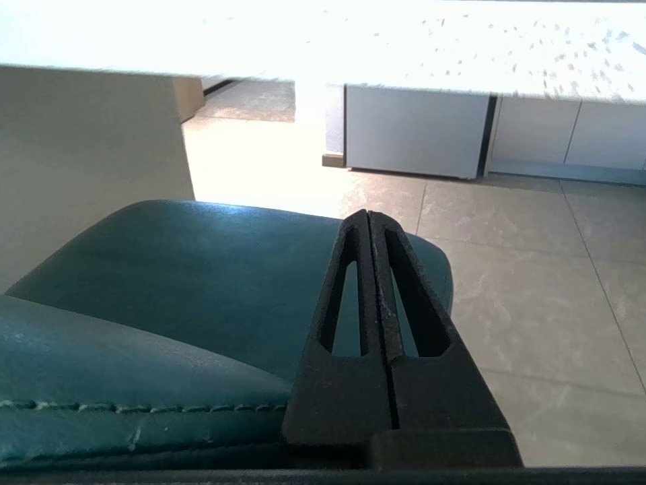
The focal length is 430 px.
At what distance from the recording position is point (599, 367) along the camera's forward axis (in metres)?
1.064

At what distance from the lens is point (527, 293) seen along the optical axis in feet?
4.272

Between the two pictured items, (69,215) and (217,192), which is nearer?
(69,215)

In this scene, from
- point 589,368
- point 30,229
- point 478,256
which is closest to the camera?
point 30,229

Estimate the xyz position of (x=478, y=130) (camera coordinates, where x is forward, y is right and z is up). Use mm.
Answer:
(1792, 650, 466)

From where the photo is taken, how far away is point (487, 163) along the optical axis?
190.0 centimetres

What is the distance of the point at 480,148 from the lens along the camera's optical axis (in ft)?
5.991

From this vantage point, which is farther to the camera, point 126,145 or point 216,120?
point 216,120

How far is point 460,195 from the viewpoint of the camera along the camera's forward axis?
1.828m

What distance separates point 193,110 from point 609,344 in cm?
267.4

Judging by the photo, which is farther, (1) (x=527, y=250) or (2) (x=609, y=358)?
(1) (x=527, y=250)

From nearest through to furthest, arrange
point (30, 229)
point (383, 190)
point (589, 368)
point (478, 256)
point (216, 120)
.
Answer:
1. point (30, 229)
2. point (589, 368)
3. point (478, 256)
4. point (383, 190)
5. point (216, 120)

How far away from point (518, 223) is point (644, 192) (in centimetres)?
66.8

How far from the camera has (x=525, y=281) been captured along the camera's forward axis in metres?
1.346

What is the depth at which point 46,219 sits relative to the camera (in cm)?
63.6

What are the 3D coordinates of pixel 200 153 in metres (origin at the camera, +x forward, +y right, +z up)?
(2.282, -0.637, 0.463)

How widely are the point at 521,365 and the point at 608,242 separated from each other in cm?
76.1

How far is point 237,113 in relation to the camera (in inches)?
110.57

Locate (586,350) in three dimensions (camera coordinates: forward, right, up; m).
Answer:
(1.108, 0.688, -0.282)

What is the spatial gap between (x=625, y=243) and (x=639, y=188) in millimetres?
496

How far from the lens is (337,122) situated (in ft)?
6.533

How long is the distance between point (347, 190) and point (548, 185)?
2.948 ft

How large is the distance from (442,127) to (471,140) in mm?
133
